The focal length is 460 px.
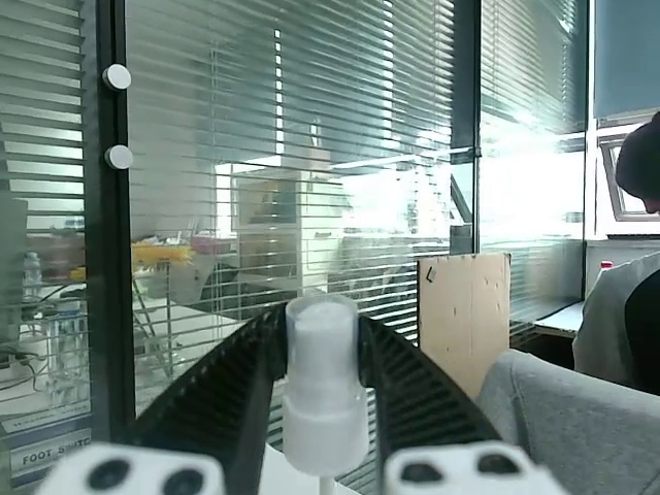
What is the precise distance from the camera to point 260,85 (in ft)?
2.733

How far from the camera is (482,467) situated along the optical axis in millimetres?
75

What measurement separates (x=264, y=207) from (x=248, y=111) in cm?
17.2

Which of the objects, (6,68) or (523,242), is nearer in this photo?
(6,68)

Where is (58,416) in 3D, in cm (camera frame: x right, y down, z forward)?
(-38.3, 22.9, 63.4)

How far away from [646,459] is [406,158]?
2.798 ft

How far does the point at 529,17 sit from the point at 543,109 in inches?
12.91

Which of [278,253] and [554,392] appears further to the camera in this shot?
[278,253]

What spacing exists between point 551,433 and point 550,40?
1.687 meters

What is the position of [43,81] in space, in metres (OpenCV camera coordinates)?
(-0.373, -0.209, 0.586)

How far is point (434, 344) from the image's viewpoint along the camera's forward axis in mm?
1214

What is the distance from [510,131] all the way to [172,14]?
1.190 metres

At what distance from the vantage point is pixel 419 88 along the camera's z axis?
118.5 centimetres

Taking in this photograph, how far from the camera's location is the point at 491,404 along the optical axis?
1.811 feet

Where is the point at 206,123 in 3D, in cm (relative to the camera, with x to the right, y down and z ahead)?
(-21.6, -20.2, 75.6)

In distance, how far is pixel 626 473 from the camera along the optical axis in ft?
1.471

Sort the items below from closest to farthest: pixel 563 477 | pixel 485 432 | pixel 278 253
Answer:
pixel 485 432
pixel 563 477
pixel 278 253

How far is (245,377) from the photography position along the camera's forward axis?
0.333 ft

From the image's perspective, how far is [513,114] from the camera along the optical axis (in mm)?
1564

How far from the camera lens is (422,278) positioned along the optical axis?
1157mm

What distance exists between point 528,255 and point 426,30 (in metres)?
0.899

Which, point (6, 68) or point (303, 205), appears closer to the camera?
point (6, 68)

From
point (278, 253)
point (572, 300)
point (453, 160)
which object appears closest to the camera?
point (278, 253)
